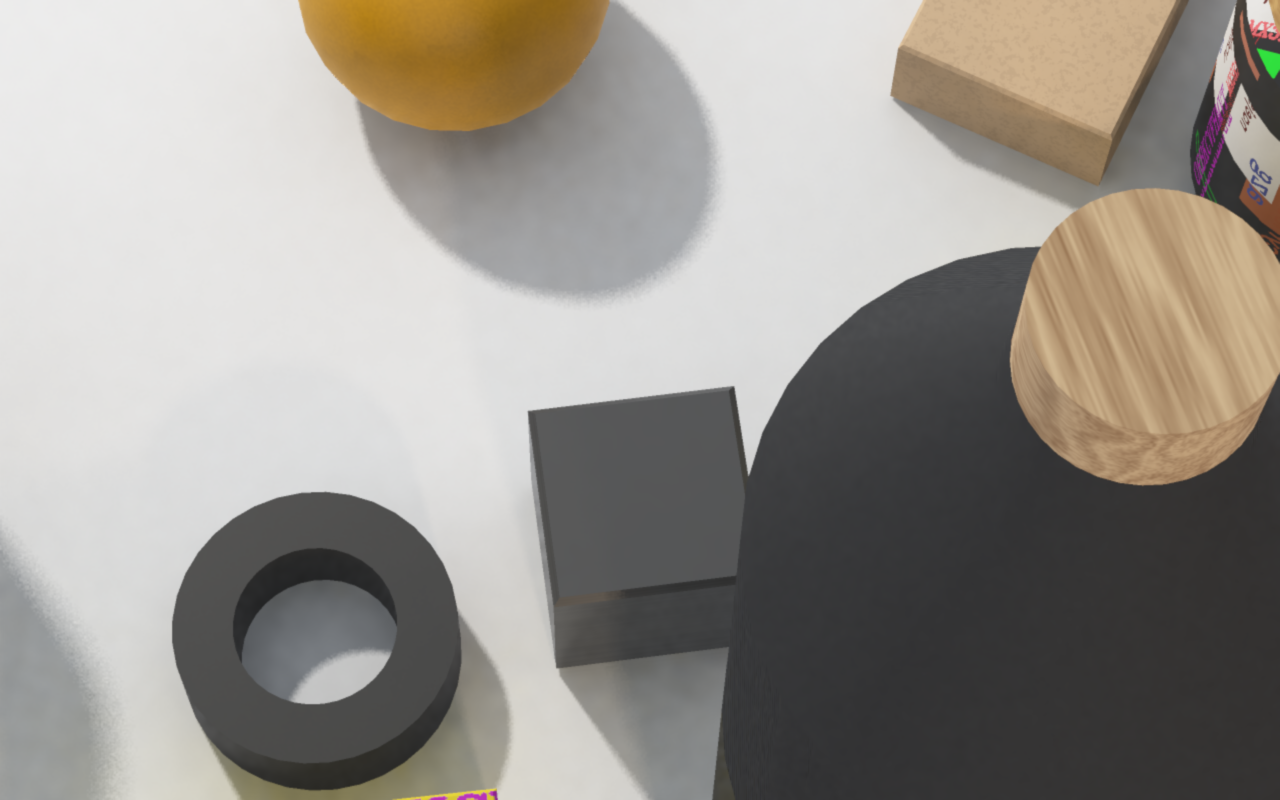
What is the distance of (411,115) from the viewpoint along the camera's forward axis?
72.0 cm

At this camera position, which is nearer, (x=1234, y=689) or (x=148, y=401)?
(x=1234, y=689)

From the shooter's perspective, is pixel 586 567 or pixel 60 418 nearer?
pixel 586 567

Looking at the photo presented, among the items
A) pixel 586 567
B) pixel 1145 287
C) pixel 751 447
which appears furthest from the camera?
pixel 751 447

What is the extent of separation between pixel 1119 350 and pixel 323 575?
0.338 meters

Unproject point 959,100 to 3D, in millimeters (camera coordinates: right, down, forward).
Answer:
(67, -63, 739)

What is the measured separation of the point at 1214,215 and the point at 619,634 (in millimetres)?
304

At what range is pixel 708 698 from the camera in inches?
27.62

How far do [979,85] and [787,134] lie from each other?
0.145 ft

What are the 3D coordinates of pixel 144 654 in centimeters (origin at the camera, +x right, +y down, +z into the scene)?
(-9.9, 5.1, 70.4)

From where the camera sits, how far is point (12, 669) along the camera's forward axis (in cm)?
70.2

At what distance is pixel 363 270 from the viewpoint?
0.736 m

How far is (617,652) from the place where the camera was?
69.8cm

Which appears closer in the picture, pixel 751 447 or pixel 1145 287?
pixel 1145 287

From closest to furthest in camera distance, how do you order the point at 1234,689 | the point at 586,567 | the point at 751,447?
1. the point at 1234,689
2. the point at 586,567
3. the point at 751,447

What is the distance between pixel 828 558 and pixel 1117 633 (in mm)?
42

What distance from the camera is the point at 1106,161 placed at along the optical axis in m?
0.734

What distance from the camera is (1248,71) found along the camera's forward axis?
26.81 inches

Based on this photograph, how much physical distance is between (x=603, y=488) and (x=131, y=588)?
103 mm

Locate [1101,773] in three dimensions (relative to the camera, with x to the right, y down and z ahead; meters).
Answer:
(0.057, 0.046, 0.439)

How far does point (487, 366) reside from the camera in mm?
728

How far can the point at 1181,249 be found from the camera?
0.397 meters

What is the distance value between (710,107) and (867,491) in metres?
0.320
